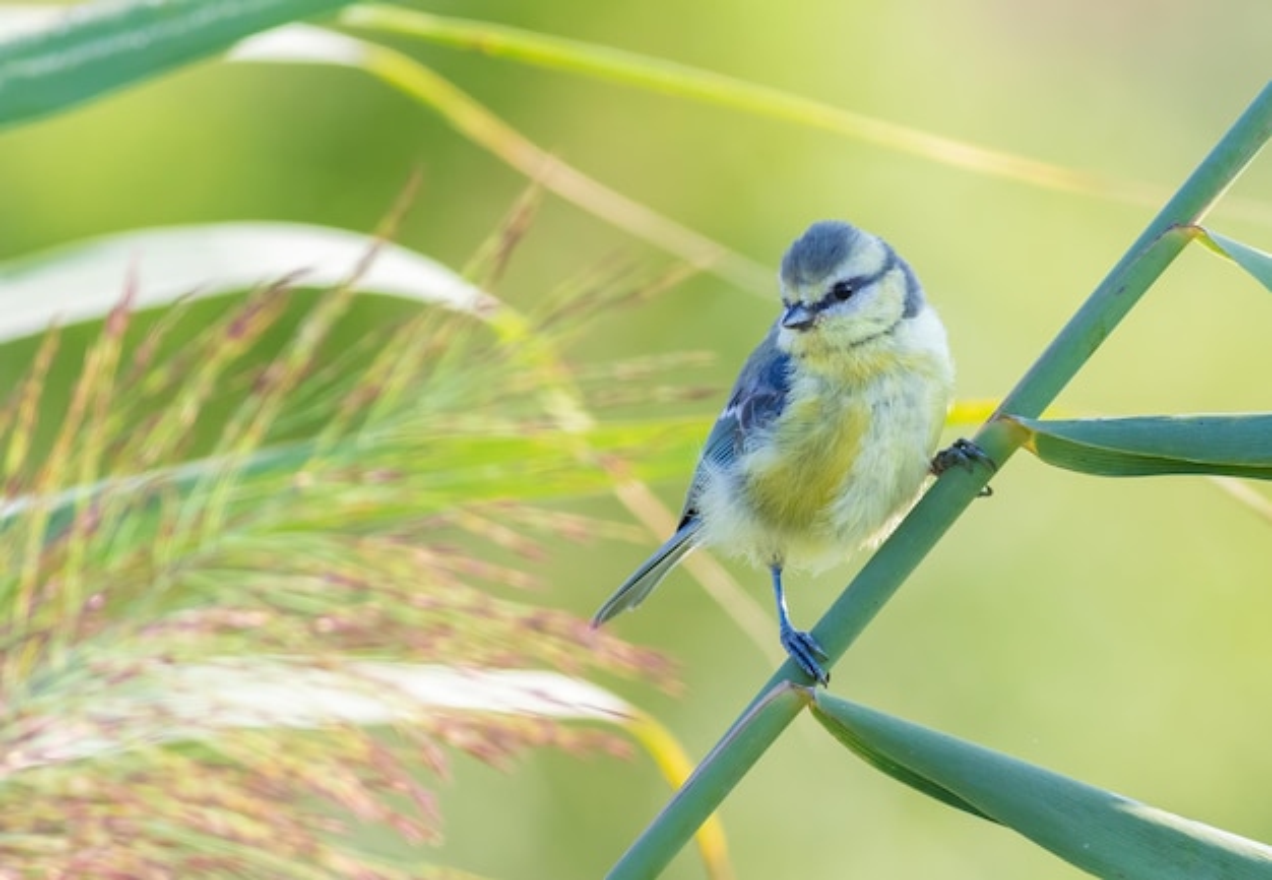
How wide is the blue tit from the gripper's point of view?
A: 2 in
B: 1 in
A
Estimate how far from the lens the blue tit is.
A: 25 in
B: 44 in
A
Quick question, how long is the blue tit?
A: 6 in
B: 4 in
B
